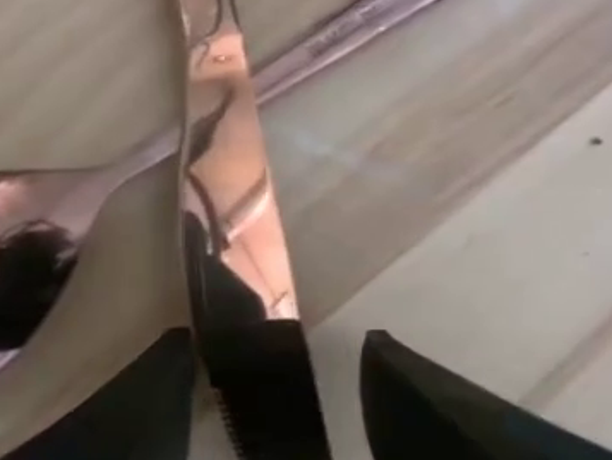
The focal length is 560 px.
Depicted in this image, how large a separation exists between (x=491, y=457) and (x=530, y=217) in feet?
0.189

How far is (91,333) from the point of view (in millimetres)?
83

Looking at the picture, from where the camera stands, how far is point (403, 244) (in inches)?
3.95

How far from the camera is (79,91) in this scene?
0.083m

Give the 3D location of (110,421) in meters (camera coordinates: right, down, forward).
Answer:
(-0.024, 0.023, 0.064)

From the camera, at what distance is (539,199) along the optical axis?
0.365ft

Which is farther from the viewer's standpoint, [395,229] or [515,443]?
[395,229]

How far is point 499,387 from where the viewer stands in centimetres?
10.9

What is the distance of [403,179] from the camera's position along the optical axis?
0.100m

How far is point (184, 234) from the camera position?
0.083 meters

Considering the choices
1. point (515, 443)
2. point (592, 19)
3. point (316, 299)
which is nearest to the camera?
point (515, 443)

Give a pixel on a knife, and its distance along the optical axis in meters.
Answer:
(220, 203), 0.084 meters

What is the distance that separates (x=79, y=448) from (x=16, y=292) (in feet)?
0.107

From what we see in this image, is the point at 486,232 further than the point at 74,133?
Yes

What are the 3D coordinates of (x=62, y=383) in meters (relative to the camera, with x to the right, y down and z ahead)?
(-0.038, 0.024, 0.082)

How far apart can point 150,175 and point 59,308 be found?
0.99 inches

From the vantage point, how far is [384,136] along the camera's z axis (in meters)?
0.098

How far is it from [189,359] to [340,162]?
1.60 inches
